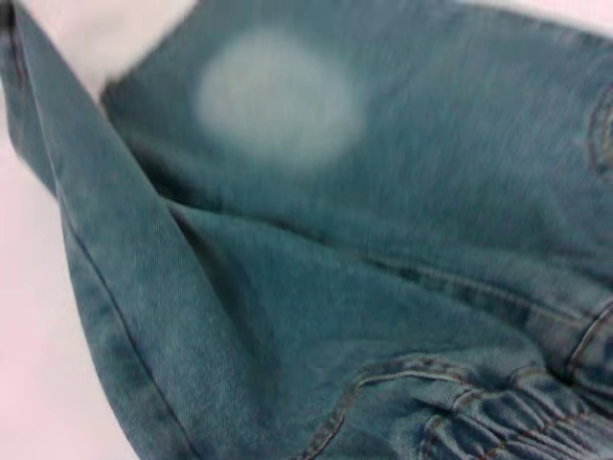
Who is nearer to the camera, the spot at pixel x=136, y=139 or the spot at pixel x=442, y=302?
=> The spot at pixel x=442, y=302.
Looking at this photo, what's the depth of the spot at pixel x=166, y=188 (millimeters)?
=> About 386 mm.
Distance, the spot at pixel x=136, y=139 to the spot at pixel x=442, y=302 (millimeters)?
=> About 238 mm.
